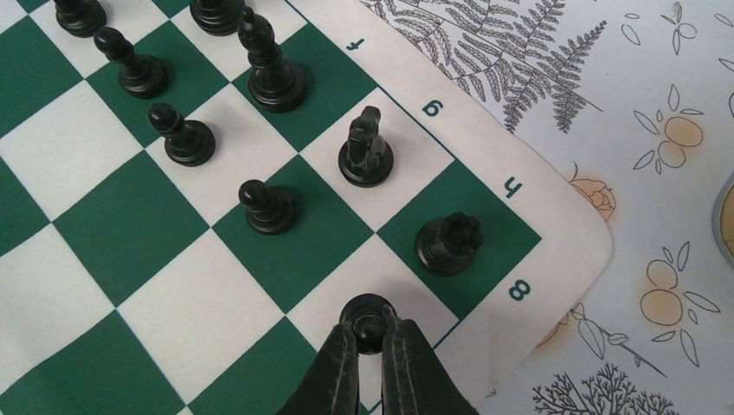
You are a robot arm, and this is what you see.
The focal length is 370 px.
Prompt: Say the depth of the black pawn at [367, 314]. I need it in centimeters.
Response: Seen from the camera, the black pawn at [367, 314] lies at a depth of 10.3 cm.

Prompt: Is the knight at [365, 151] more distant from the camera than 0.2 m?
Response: nope

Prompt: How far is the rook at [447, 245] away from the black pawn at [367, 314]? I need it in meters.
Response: The rook at [447, 245] and the black pawn at [367, 314] are 0.031 m apart.

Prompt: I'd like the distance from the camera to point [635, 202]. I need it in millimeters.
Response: Seen from the camera, point [635, 202] lies at a depth of 121 mm.

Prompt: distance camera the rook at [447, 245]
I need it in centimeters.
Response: The camera sees the rook at [447, 245] at a depth of 9.1 cm.

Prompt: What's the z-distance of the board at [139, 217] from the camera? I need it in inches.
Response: Measured from the camera, the board at [139, 217] is 4.7 in away.

